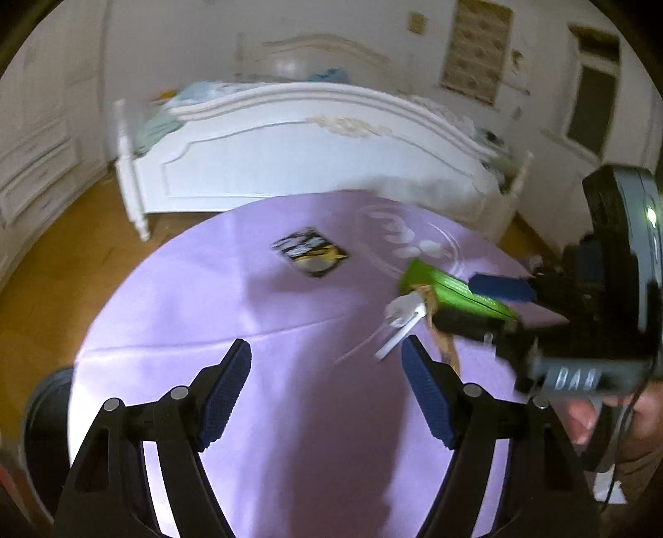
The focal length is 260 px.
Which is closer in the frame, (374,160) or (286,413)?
(286,413)

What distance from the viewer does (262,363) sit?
0.169 meters

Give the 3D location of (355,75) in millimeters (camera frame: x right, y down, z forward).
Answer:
(323, -2138, 2083)

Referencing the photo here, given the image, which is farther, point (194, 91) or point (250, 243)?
point (194, 91)

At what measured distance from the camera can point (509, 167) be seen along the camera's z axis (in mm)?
920

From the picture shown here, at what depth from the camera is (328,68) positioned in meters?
2.017

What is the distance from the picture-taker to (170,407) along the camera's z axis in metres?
0.063

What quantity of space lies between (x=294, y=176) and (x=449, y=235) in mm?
775

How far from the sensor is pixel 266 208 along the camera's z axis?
30.3 cm

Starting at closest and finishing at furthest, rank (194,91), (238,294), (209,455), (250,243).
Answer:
(209,455) < (238,294) < (250,243) < (194,91)

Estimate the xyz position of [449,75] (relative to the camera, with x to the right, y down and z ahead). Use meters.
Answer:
(1.347, -2.177, 1.852)

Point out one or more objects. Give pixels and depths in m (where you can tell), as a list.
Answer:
- green box (446, 286): 0.256 m
- small dark packet (315, 253): 0.264 m
- white wrapper (404, 311): 0.221 m
- black bin (42, 426)
- white bed (298, 153): 0.887 m
- round purple table (187, 315): 0.182 m

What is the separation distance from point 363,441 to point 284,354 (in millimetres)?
83

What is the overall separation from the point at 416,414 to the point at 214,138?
100.6 centimetres

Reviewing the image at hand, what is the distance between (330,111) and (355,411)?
3.005 ft

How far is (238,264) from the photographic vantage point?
23.2cm

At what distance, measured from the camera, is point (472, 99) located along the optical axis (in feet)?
6.149

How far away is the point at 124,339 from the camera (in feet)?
0.489
